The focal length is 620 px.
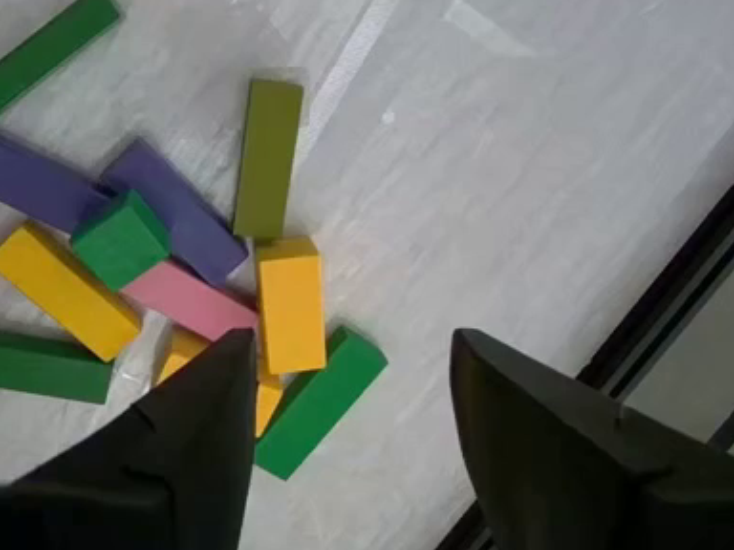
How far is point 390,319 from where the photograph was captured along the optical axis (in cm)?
34.8

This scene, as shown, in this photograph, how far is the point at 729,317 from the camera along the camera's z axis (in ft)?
5.17

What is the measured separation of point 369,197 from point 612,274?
0.502 feet

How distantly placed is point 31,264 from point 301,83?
153 millimetres

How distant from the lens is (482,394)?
0.310ft

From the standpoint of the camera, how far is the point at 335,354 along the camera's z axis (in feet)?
1.08

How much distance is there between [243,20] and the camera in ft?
0.91

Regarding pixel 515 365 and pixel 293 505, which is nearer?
pixel 515 365

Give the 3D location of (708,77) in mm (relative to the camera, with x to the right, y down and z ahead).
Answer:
(177, -104, 352)

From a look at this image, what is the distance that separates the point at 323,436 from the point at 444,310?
9.6 centimetres

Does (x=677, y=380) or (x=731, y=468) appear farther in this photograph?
(x=677, y=380)

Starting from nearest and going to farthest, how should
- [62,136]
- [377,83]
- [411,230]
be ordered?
[62,136]
[377,83]
[411,230]

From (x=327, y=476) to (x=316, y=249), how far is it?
0.15m

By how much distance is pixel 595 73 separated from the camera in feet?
1.09

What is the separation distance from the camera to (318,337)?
0.31m

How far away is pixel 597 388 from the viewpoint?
0.39m

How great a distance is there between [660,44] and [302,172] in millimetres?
195

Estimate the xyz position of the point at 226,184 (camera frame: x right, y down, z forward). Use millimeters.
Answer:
(-69, -44, 299)

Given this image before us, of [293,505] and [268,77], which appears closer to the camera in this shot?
[268,77]

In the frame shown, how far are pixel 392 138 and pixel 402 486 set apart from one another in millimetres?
210

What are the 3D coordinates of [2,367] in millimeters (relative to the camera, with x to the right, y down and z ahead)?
(-178, 46, 285)

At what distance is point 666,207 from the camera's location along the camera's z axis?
372 mm

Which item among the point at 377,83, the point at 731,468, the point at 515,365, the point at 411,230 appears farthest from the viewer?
the point at 411,230
